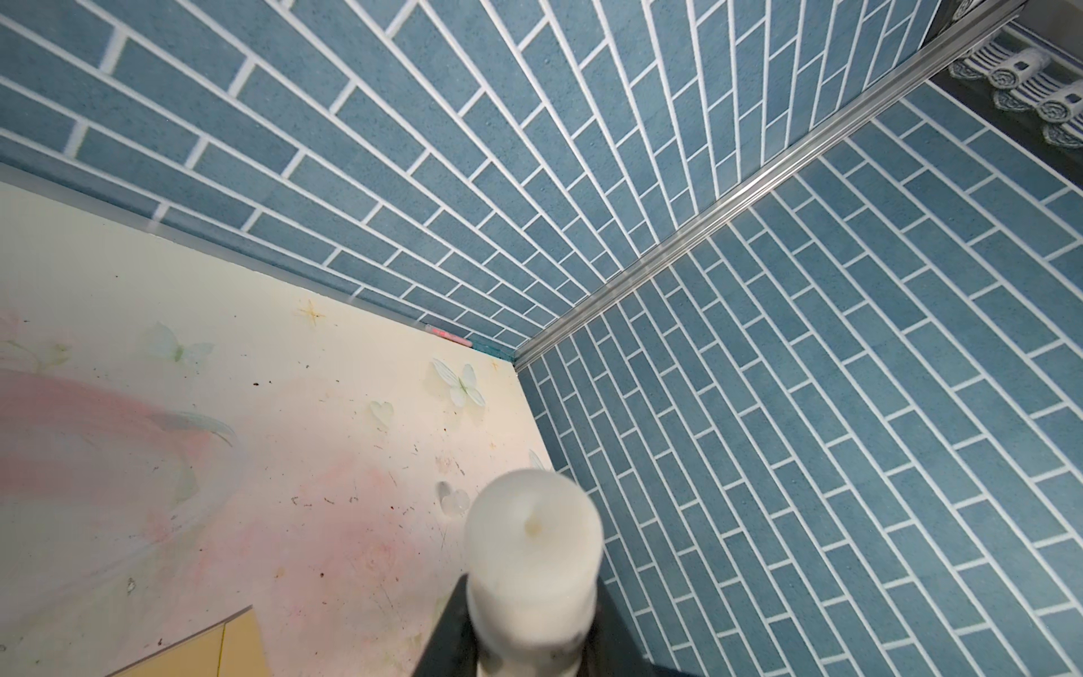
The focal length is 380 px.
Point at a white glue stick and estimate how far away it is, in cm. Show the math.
Position in the image: (532, 520)
Opposite edges: (467, 572), (598, 572)
Apparent span = 598 - 467 = 131 px
Actual span ≈ 2.2 cm
Distance = focal length × actual span / apparent span = 380 × 2.2 / 131 = 6.4 cm
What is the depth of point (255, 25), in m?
0.29
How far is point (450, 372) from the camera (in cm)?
62.3
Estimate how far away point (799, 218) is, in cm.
65.4
